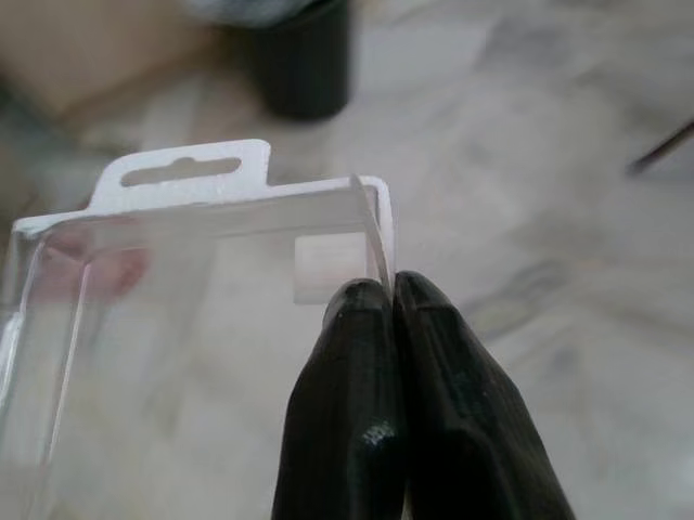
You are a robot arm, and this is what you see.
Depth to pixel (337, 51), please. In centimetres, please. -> I'd say 85.2 centimeters.
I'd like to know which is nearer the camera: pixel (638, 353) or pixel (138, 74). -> Pixel (638, 353) is in front.
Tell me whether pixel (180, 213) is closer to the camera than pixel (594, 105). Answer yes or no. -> Yes.
